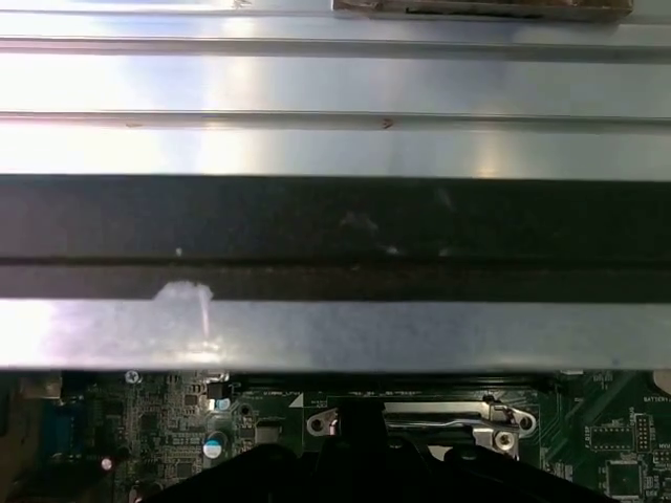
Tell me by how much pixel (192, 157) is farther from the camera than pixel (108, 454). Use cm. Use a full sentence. Taking pixel (108, 454) as the reference, pixel (192, 157) is farther away by 4 cm.
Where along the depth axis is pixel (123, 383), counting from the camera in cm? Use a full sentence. From the lens, pixel (123, 383) is about 18 cm away.
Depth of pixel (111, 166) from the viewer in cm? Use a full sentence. The depth at pixel (111, 166) is 21 cm.
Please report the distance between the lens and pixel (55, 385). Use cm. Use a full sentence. Seen from the camera, pixel (55, 385) lies at a depth of 16 cm.
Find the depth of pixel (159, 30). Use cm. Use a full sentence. Pixel (159, 30) has a depth from the camera of 22 cm.
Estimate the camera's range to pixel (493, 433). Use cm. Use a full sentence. The estimated depth of pixel (493, 433) from the camera is 18 cm.
